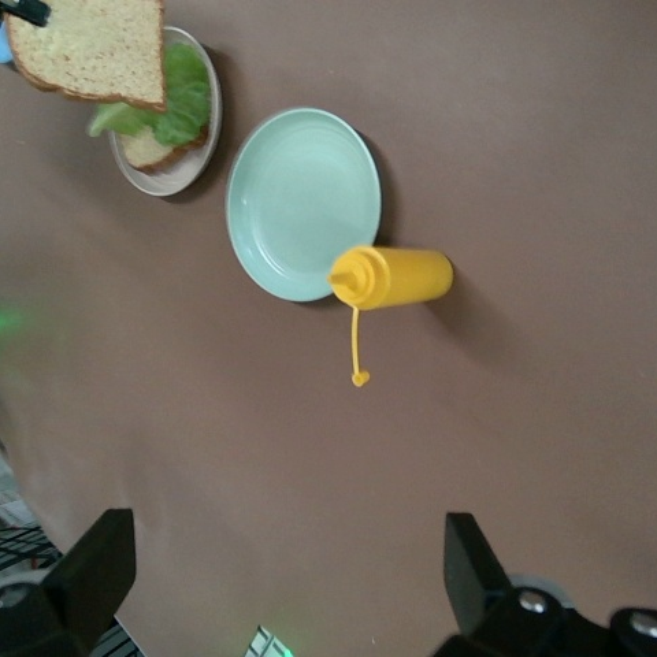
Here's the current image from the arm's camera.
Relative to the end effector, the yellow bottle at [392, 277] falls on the right.
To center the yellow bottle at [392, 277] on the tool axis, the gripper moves 0.060 metres to the right and 0.072 metres up.
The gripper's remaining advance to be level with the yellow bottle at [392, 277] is 0.240 metres.
